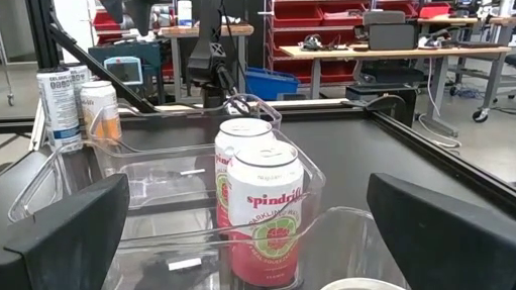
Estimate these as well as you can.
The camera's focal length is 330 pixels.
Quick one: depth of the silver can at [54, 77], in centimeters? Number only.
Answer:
55
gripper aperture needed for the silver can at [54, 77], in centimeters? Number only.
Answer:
5
